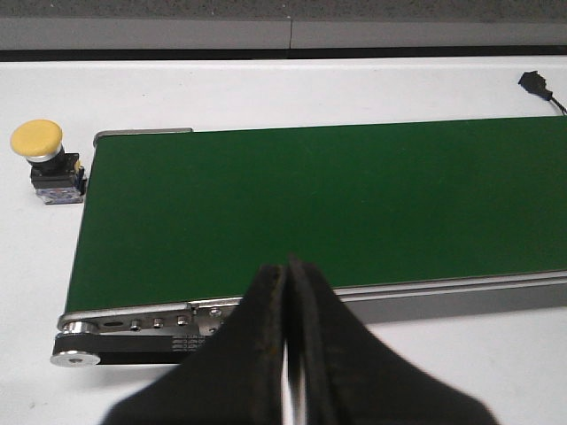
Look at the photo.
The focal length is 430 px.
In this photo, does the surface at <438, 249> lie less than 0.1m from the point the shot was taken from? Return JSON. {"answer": false}
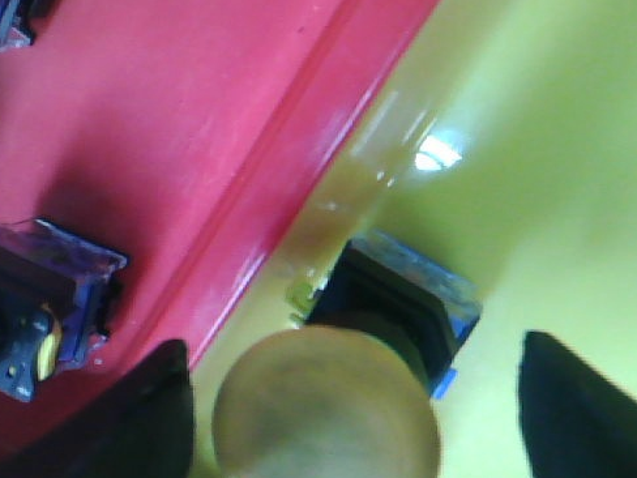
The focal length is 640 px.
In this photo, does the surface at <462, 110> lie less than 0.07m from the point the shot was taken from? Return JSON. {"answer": false}
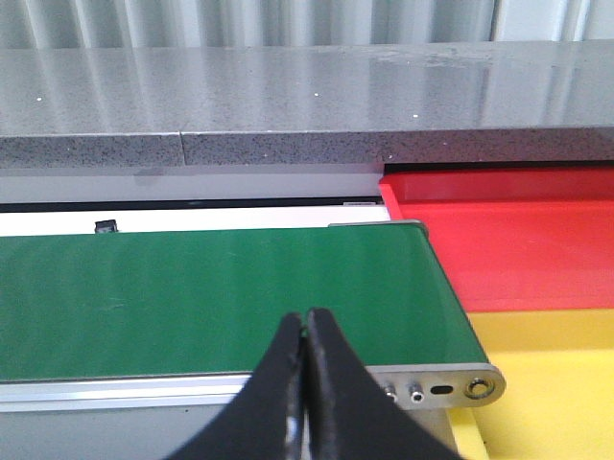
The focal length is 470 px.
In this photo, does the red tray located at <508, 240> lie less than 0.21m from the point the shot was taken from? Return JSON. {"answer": false}
